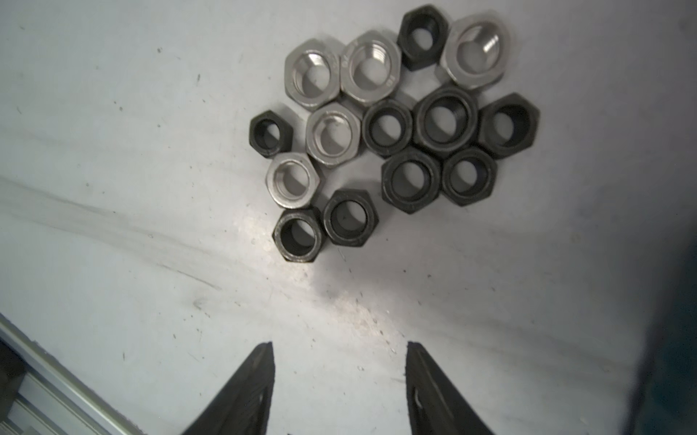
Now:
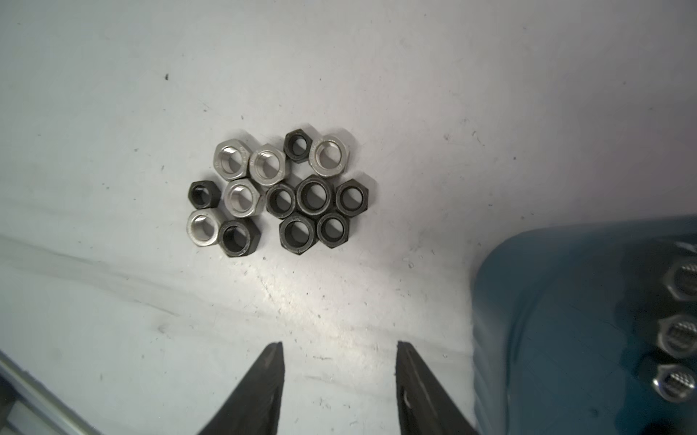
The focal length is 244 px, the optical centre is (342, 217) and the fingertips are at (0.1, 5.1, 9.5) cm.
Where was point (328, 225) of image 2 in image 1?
[454, 172]
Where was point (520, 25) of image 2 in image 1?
out of view
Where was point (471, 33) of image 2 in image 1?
out of view
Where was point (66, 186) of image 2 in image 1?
[69, 106]
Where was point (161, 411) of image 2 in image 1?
[197, 401]
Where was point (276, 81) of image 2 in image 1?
out of view
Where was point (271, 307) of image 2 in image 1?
[350, 286]
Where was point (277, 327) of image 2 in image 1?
[356, 313]
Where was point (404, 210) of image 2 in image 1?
[582, 150]
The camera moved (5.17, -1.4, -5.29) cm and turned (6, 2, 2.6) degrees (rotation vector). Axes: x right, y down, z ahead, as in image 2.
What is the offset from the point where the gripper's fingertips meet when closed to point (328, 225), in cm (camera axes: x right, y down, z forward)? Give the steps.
Same point in image 1: (454, 172)
Lens distortion: small
Without the rotation = (454, 172) rotated by (-6, -2, -2.6) degrees = (441, 194)
Shift in x = 441 - 328 = 113 px
Pixels from centre = 441 - 342 = 99 px
Depth = (focal length × move right - pixels from centre × move ahead) / shift = (244 × 5.17 - 99 × (-5.29)) / 113 = (1261.48 - (-523.71)) / 113 = 1785.19 / 113 = 15.8 cm
Right of the camera = (x - centre x) × depth / focal length = (328 - 342) × 15.8 / 244 = -0.9 cm
Down from the camera = (y - centre y) × depth / focal length = (225 - 217) × 15.8 / 244 = 0.5 cm
Offset = (right, down, depth) - fingertips = (-0.9, 0.5, 15.8) - (0.1, 5.1, 9.5) = (-1.0, -4.6, 6.3) cm
Between the fingers? no
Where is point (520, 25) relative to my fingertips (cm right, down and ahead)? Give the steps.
Same point in image 1: out of view, so can't triangulate
Depth by eye ≈ 14.2 cm
Right of the camera ≈ 10.4 cm
Down from the camera ≈ -10.4 cm
Offset = (right, down, depth) - fingertips = (10.4, -10.4, 14.2) - (0.1, 5.1, 9.5) = (10.3, -15.5, 4.7) cm
Between the fingers? no
